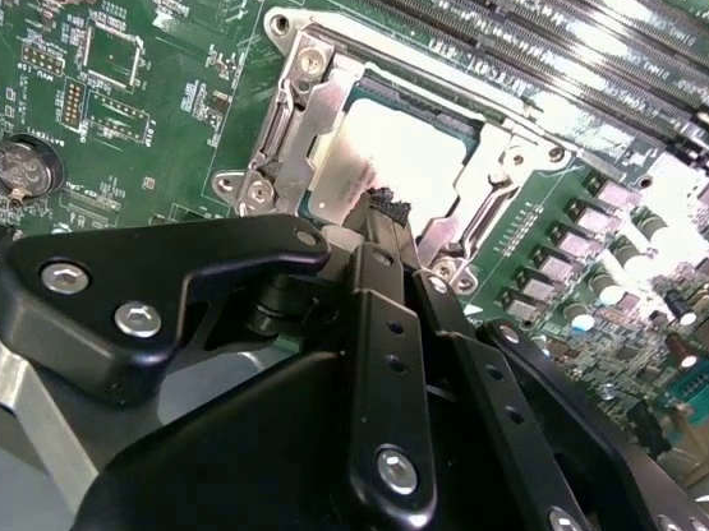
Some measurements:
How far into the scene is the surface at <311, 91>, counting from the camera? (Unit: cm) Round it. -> ~15 centimeters.
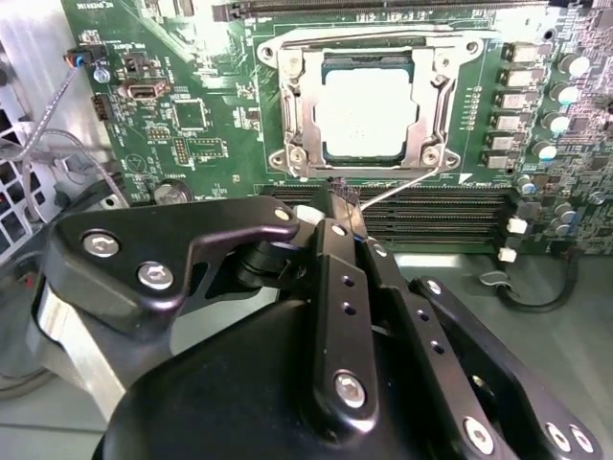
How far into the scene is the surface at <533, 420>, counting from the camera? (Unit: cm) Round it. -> ~8 centimeters.
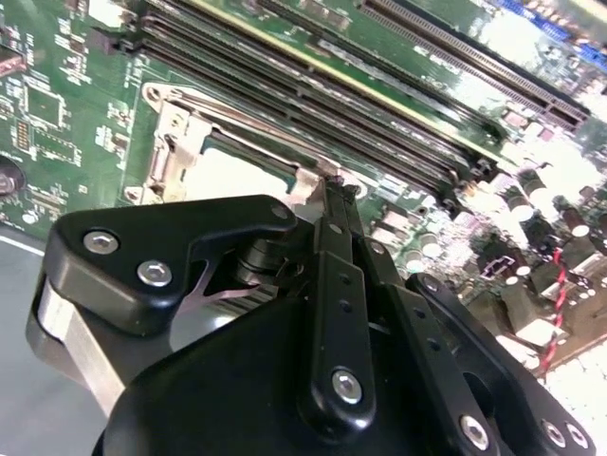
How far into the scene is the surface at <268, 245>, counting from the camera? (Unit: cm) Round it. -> ~11 centimeters.
